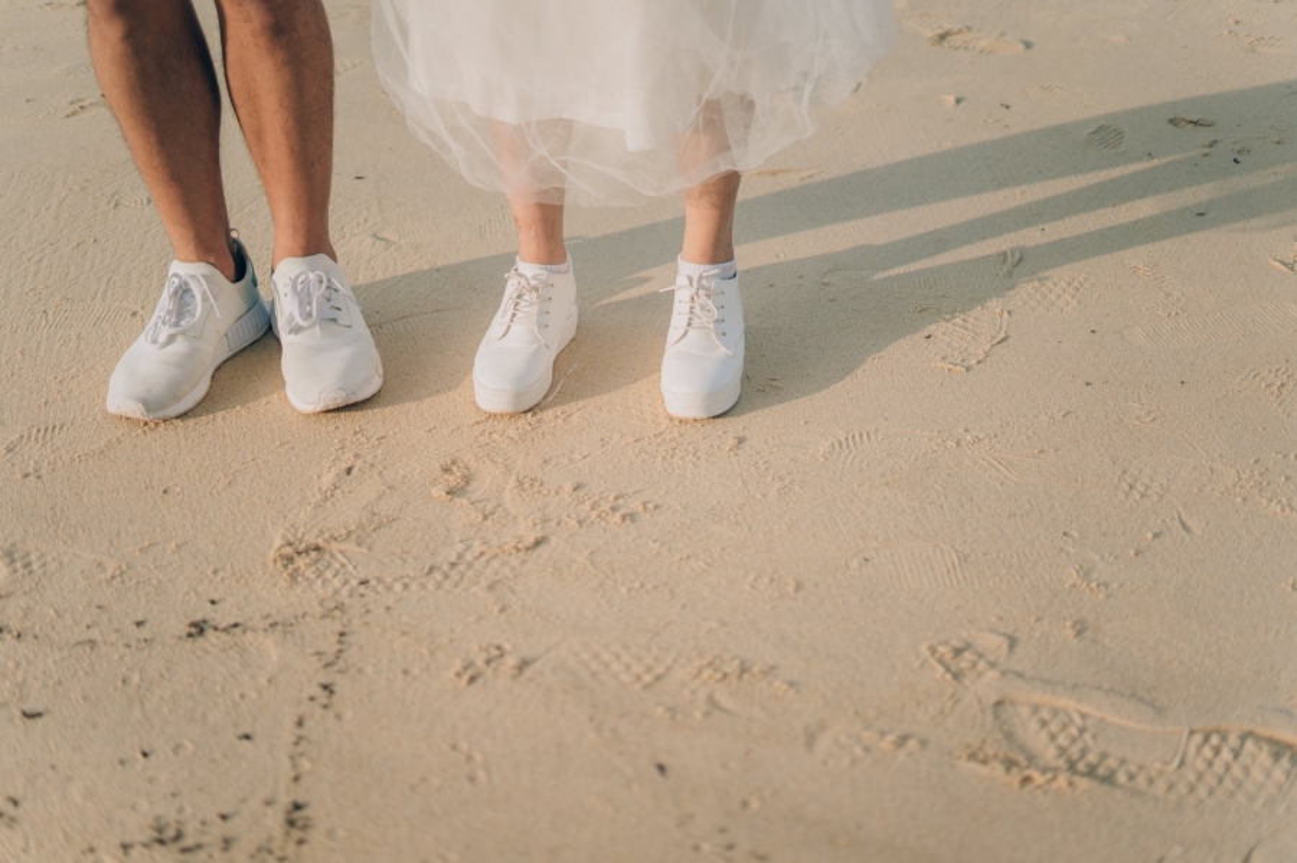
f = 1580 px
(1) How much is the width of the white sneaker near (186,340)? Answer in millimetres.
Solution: 90
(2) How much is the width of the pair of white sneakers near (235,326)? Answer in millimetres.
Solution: 261
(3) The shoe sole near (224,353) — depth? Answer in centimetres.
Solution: 174.4
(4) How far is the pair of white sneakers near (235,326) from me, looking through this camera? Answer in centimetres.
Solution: 175.6
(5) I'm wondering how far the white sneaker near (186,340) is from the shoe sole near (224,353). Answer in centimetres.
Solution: 6.0
